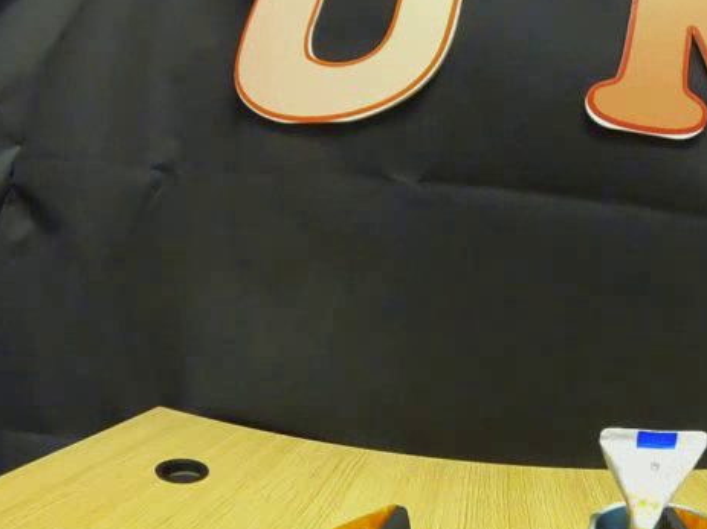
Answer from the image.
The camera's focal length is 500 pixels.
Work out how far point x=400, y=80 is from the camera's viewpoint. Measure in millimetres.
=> 492 millimetres.
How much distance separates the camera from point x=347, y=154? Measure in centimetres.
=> Roughly 52.0 centimetres.
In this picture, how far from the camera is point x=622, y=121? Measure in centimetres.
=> About 40.8 centimetres from the camera.
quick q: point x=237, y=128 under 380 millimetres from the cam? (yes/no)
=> no
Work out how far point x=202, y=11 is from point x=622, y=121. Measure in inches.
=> About 24.3 inches apart.
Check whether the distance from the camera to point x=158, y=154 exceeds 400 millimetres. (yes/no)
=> yes
